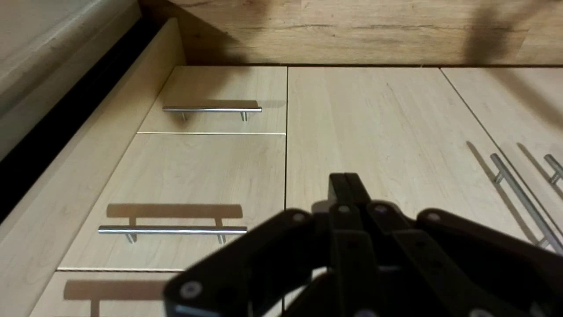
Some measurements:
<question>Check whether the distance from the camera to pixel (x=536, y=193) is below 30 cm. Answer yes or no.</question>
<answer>no</answer>
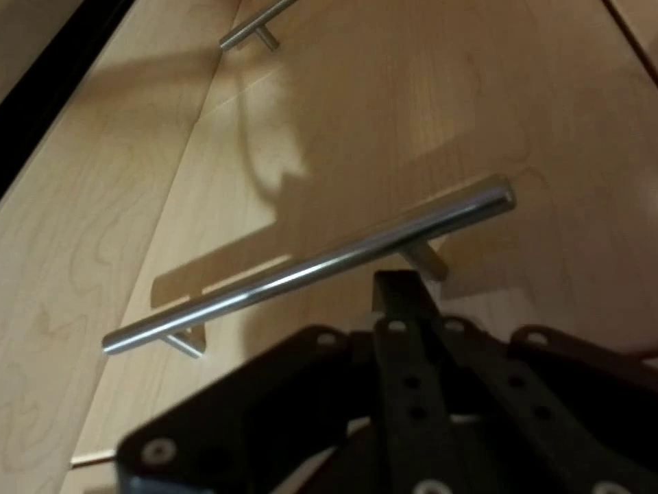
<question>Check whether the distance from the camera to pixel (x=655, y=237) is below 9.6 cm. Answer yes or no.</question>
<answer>no</answer>
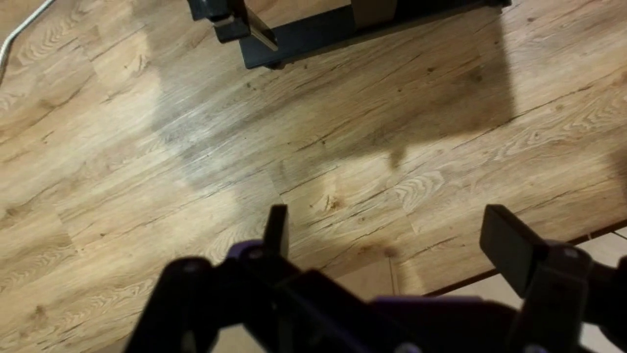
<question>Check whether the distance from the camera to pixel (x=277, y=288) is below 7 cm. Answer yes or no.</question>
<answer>no</answer>
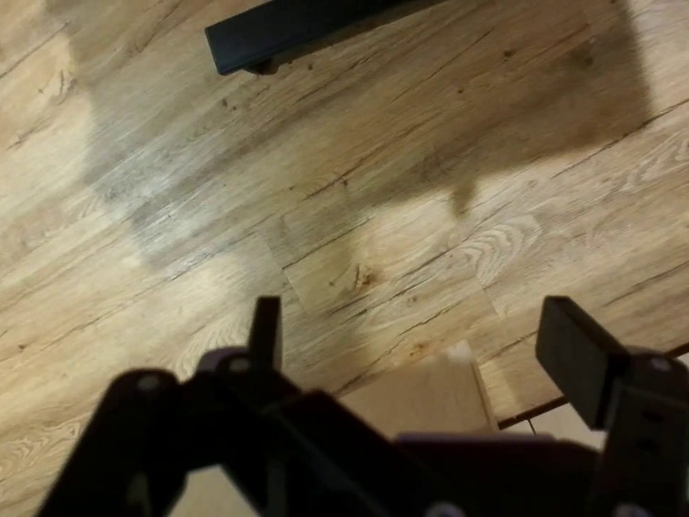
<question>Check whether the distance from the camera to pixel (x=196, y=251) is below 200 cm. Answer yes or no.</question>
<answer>yes</answer>
